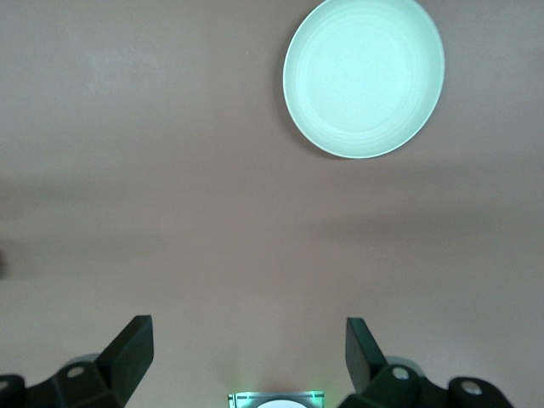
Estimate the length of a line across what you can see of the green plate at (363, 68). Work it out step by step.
Physical size ≈ 22.9 cm
Edge pixels: (283, 79), (443, 79)
Apparent size = 443 - 283 = 160 px
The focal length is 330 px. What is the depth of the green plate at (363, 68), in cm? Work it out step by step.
Distance = focal length × physical size / apparent size = 330 × 22.9 / 160 = 47.2 cm
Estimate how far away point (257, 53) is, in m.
0.475
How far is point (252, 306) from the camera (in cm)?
60.2
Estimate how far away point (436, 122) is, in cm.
50.4
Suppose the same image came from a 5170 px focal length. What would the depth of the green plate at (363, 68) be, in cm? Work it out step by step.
Distance = focal length × physical size / apparent size = 5170 × 22.9 / 160 = 740.0 cm
